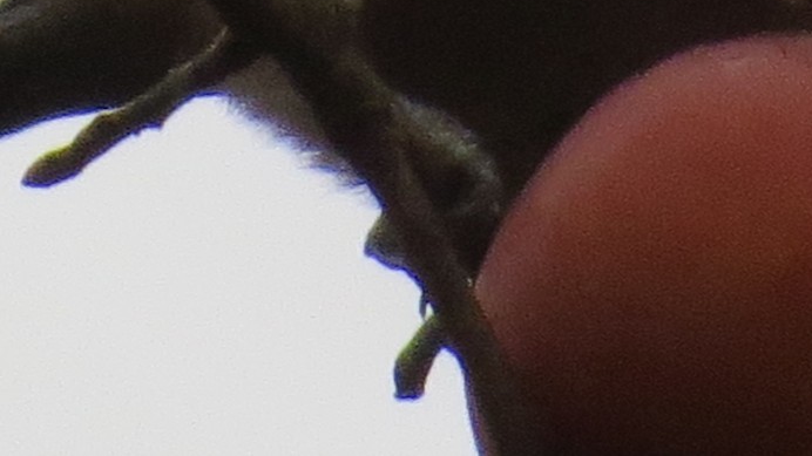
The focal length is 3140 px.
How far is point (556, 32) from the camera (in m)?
0.28
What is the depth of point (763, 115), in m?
0.21
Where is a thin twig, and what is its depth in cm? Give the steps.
Position in the image: (139, 110)
Endpoints: (26, 183), (245, 46)
Span in the image = √((245 - 26)² + (183 - 46)²) = 258 px
Real span ≈ 1.7 cm
Distance = focal length · real span / span in the image = 3140 · 1.7 / 258 = 20.7 cm
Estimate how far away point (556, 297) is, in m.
0.21
